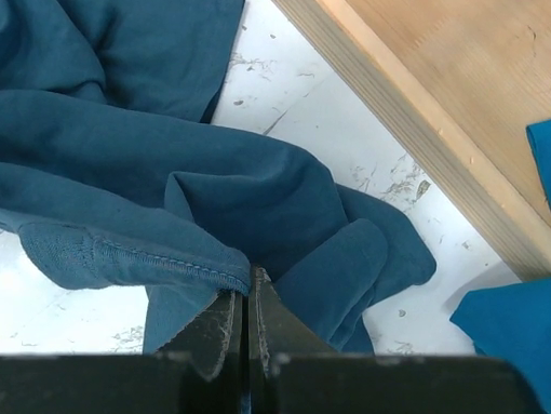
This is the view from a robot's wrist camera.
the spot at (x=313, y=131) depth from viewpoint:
32.8 centimeters
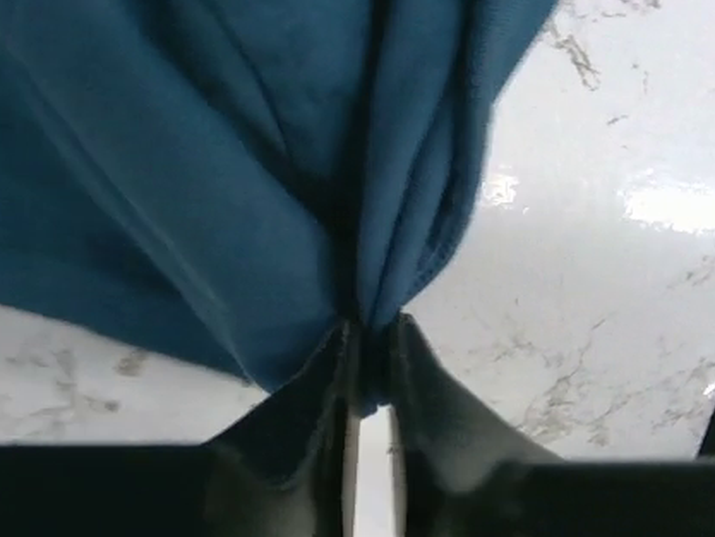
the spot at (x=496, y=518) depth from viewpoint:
4.3 centimeters
